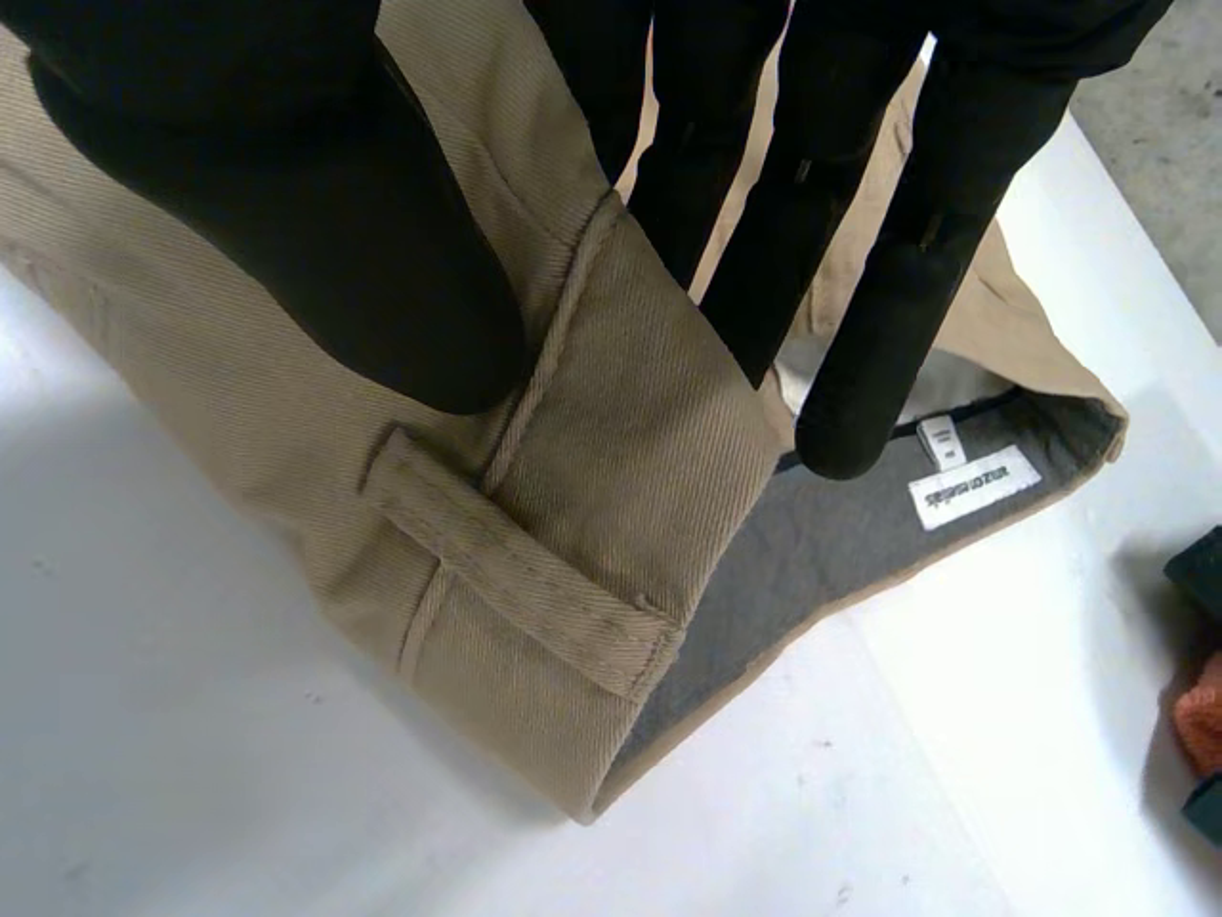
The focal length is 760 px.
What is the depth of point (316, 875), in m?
0.13
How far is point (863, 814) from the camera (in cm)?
19.4
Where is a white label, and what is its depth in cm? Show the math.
Location: (961, 491)
Edge pixels: (965, 464), (983, 506)
Apparent size = √((983 - 965)² + (506 - 464)²) = 46 px
Real size ≈ 1.7 cm
Depth = focal length × real size / apparent size = 760 × 1.7 / 46 = 28.1 cm
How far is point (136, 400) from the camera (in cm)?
14.3
